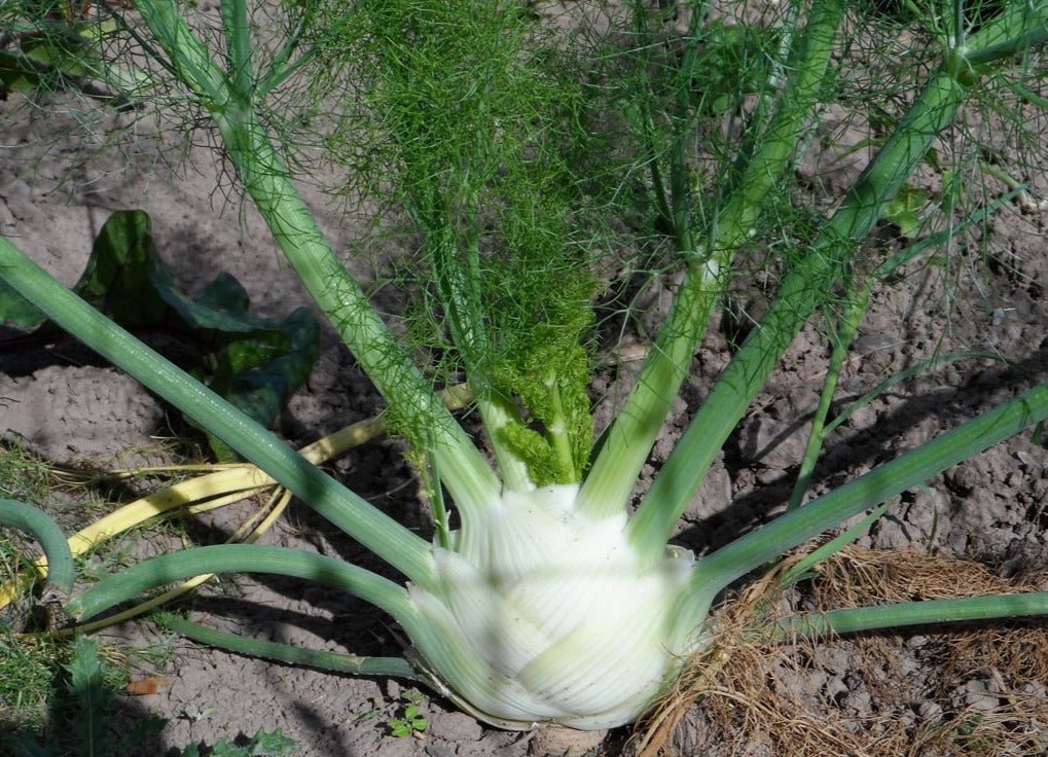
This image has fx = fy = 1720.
The real-world width of the layered bulb sheath is close to 4.2 in.
A straight line from the curved green stalk at [792, 311] to the layered bulb sheath at [552, 614] would be 5.6 in long.
Looking through the camera, the layered bulb sheath is about 25.1 in away.
The distance from the camera to the curved green stalk at [792, 311] is 24.4 in.
